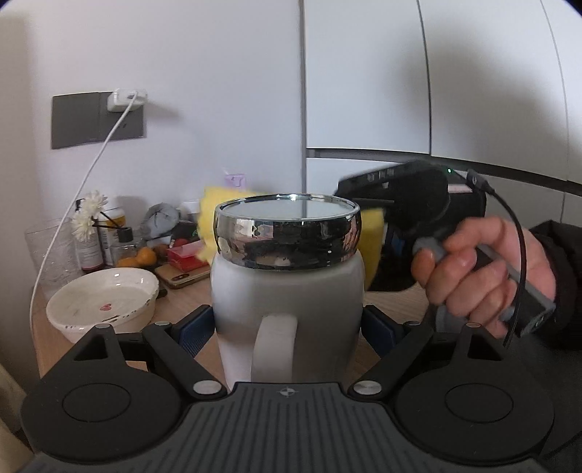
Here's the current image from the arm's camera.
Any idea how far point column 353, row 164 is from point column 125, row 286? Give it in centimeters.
Approximately 58.7 cm.
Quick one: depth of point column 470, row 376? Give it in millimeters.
Approximately 55 mm.
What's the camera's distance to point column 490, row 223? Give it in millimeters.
Approximately 167 mm.
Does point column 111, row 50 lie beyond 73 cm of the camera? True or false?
False.
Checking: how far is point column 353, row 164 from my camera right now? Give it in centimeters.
Approximately 66.5 cm.
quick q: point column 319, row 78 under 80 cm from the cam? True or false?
True.
